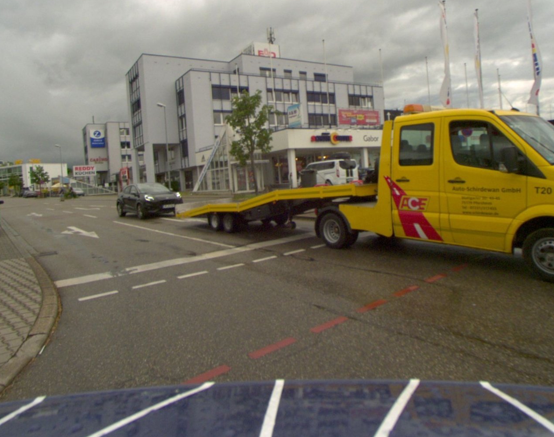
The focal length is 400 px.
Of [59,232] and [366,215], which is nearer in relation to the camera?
[366,215]

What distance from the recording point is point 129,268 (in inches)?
307

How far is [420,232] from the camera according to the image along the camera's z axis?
19.8ft

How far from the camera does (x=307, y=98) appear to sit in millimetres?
52351

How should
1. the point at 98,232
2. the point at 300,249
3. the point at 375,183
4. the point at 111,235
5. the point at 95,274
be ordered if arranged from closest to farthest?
the point at 375,183
the point at 95,274
the point at 300,249
the point at 111,235
the point at 98,232

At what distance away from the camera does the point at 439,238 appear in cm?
578

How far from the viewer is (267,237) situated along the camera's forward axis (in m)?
10.4

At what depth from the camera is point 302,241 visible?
9.18 m

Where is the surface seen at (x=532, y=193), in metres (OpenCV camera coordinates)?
(3.07, -0.31, 4.74)

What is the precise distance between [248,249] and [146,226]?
279 inches

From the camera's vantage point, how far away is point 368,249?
7.69 metres

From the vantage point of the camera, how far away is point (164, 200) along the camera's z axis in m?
16.4

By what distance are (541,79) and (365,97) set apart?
1615 inches

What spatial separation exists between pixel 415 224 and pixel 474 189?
3.41 ft

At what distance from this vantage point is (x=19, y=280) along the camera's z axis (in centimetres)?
709

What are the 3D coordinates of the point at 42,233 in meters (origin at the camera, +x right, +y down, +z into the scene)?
(-8.70, 0.50, 15.11)

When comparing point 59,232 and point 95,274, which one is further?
point 59,232

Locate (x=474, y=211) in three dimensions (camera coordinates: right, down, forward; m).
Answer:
(2.65, -0.11, 5.31)

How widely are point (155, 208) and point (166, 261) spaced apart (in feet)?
27.7

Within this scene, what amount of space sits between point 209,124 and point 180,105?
5.88m

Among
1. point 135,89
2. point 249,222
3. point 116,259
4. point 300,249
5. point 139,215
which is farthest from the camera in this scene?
point 135,89

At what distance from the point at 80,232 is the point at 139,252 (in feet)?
20.8
